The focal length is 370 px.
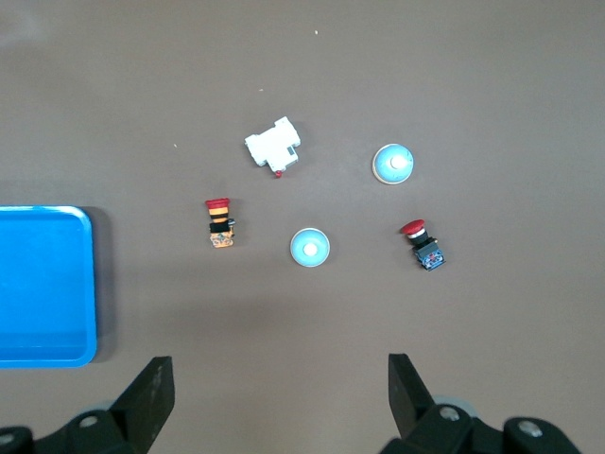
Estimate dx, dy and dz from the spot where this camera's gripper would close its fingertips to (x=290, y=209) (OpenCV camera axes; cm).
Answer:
(-1.2, -9.1, 43.9)

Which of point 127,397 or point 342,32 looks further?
point 342,32

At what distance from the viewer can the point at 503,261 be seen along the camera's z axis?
60.4 centimetres

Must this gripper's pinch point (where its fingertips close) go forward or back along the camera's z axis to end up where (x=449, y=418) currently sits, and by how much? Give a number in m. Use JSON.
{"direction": "back", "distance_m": 0.062}

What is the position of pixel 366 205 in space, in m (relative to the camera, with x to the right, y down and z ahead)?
(0.101, -0.037, 0.602)

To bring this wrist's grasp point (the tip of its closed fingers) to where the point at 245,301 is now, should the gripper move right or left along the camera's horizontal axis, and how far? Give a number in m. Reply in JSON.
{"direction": "left", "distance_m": 0.088}

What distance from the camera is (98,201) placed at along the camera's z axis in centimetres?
60.2

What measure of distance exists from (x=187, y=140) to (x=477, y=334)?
0.580 meters

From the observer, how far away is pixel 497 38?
583 mm

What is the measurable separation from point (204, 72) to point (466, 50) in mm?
425

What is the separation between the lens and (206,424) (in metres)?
0.624

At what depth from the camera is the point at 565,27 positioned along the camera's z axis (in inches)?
22.84

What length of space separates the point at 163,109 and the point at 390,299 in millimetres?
488

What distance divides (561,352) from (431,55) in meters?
0.540

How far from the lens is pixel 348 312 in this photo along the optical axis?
61.1 cm

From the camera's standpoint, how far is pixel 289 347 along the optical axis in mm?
615

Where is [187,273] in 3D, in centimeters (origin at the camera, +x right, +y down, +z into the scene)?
(-19.5, 7.5, 60.9)

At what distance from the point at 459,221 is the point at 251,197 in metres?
0.345

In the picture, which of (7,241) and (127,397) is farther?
(7,241)

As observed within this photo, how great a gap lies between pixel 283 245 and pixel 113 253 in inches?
11.14

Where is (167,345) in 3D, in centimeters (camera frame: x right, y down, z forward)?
(-23.2, 19.8, 61.6)

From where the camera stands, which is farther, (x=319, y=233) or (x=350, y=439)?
(x=350, y=439)

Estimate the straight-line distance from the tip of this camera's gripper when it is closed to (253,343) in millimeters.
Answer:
477

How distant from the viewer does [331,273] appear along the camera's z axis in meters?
0.608

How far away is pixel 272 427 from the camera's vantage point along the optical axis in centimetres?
62.4
